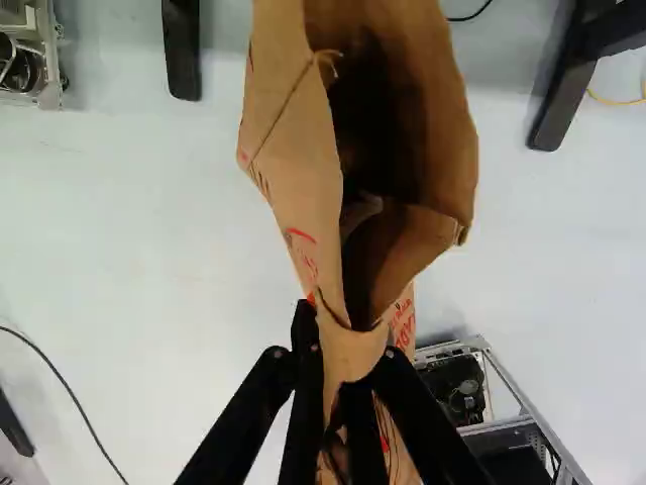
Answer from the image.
Comparing the spot at (162,259) and the spot at (593,405), the more distant object is the spot at (593,405).
In this image, the depth of the spot at (600,190) is roughly 24.3 inches.
In this image, the depth of the spot at (81,438) is roughly 42.7 inches.
Between the spot at (232,282) and the spot at (192,453), the greater distance from the camera belongs to the spot at (192,453).
The distance between the lens and the spot at (540,216) is 25.6 inches.
